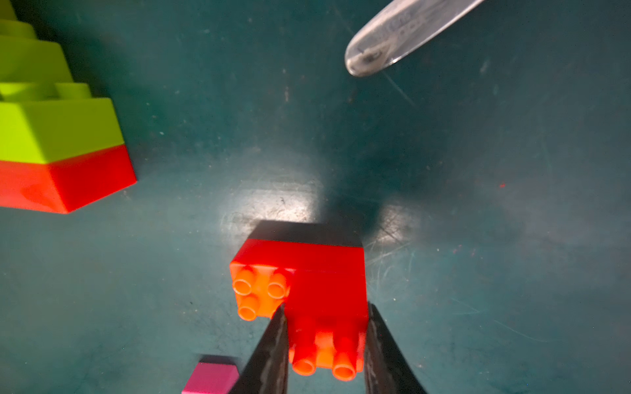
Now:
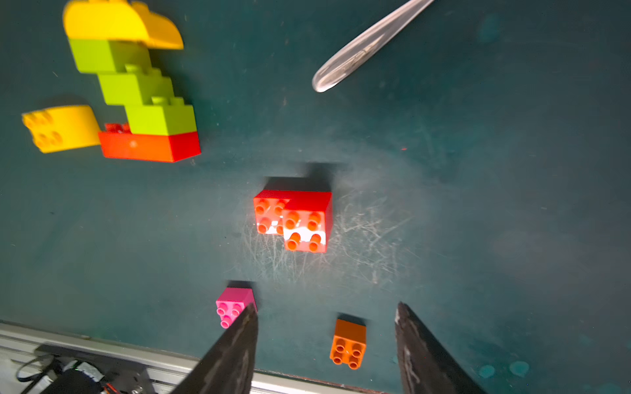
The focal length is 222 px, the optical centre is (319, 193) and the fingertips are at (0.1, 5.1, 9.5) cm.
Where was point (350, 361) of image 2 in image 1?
out of view
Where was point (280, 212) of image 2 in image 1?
[278, 291]
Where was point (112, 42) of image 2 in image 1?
out of view
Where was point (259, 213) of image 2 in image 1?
[241, 291]
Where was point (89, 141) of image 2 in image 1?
out of view
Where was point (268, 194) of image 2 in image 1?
[257, 255]
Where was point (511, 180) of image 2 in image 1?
out of view
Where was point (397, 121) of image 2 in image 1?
[496, 138]
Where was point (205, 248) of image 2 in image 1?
[161, 315]
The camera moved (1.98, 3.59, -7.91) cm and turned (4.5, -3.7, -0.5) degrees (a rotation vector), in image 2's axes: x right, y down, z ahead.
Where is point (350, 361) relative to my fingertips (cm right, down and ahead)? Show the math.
Match in image 1: out of view, so can't triangulate
Estimated depth ≈ 21.8 cm
Right of the camera ≈ 3.0 cm
Down from the camera ≈ 15.4 cm
Offset = (right, down, depth) − fingertips = (3.0, 15.4, 21.8) − (0.1, 5.1, 9.5) = (2.9, 10.3, 12.3) cm
Is that point where the fingertips would close? no
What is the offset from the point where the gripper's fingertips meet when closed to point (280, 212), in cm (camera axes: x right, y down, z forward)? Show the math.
Match in image 1: (278, 291)
Lens distortion: small
Without the rotation = (278, 291) rotated by (-4.5, 3.7, 0.5) degrees = (290, 311)
Disparity in y = 311 − 212 = 99 px
Pixels from centre = 311 − 193 = 118 px
Depth = (focal length × move down − pixels from centre × move ahead) ÷ disparity = (222 × 3.59 − 118 × (-7.91)) ÷ 99 = (796.98 − (-933.38)) ÷ 99 = 1730.36 ÷ 99 = 17.5 cm
Right of the camera = (x − centre x) × depth ÷ focal length = (280 − 319) × 17.5 ÷ 222 = -3.1 cm
Down from the camera = (y − centre y) × depth ÷ focal length = (212 − 193) × 17.5 ÷ 222 = 1.5 cm
Offset = (right, down, depth) − fingertips = (-3.1, 1.5, 17.5) − (0.1, 5.1, 9.5) = (-3.2, -3.6, 8.0) cm
Is that point where the fingertips would close? no
